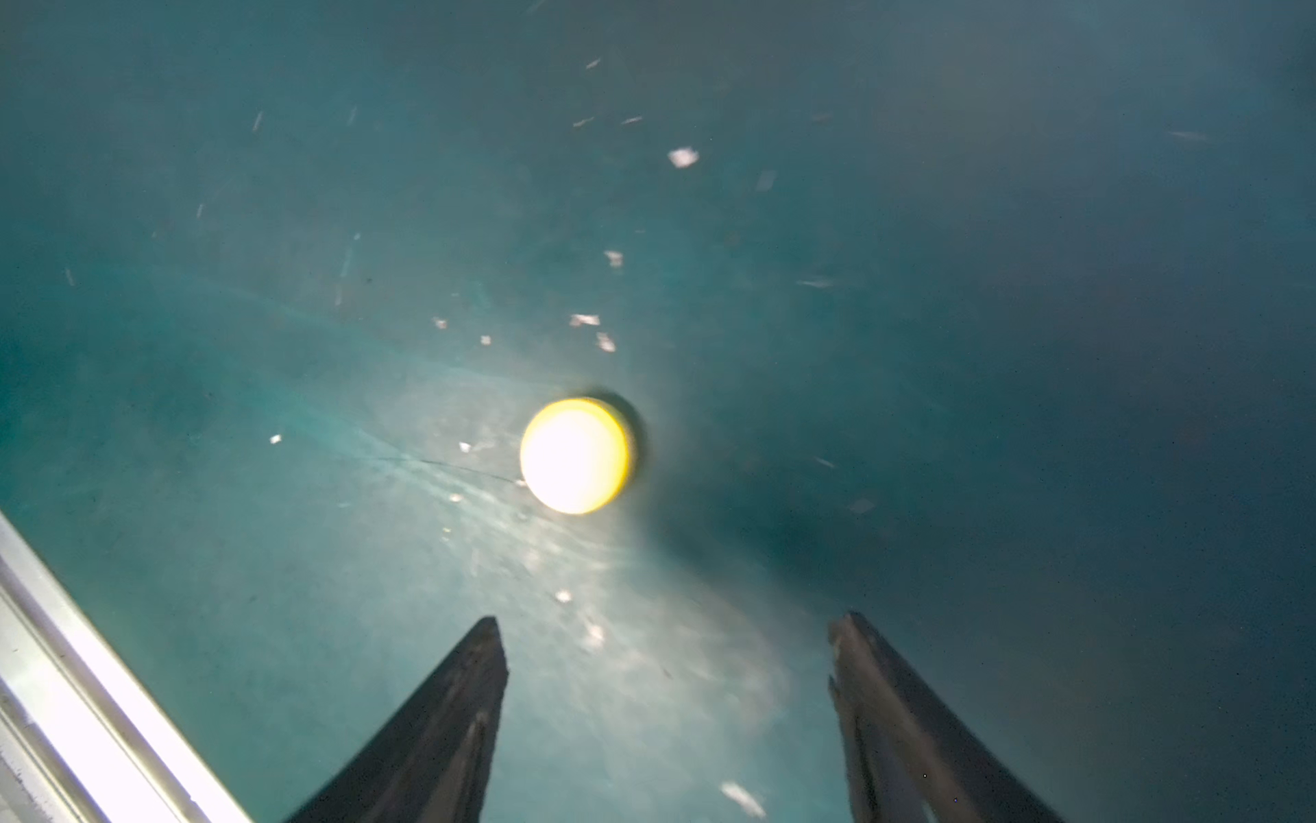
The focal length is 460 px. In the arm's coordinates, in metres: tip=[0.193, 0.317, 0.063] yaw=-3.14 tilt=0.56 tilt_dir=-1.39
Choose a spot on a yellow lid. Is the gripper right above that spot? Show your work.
Yellow lid: at (576, 457)
Going straight down, the gripper lands at: (680, 571)
Error right in the image ≈ -0.032 m
Error up in the image ≈ 0.034 m
Image right, in the arm's axes = (cos(yaw), sin(yaw)) = (cos(-3.14), sin(-3.14)) = (-1.000, -0.002)
Image up, in the arm's axes = (-sin(yaw), cos(yaw)) = (0.002, -1.000)
Move = error right * image right + error up * image up = -0.032 * (-1.000, -0.002) + 0.034 * (0.002, -1.000) = (0.032, -0.034) m
New position = tip + move = (0.193, 0.317) + (0.032, -0.034) = (0.225, 0.283) m
Distance to move = sqrt(0.032^2 + (-0.034)^2) = 0.047 m
Lined up (within 0.02 m)? 0.047 >= 0.02, so no
